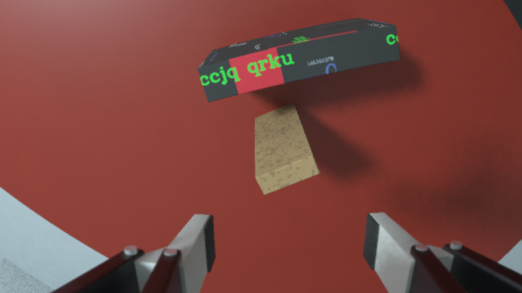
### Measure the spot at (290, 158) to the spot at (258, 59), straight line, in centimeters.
8.8

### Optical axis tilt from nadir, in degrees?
26

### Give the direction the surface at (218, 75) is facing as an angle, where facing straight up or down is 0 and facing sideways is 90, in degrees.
0

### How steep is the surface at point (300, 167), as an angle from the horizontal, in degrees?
0

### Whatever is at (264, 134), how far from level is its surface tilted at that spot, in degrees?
90

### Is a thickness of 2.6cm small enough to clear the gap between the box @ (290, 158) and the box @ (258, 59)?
yep

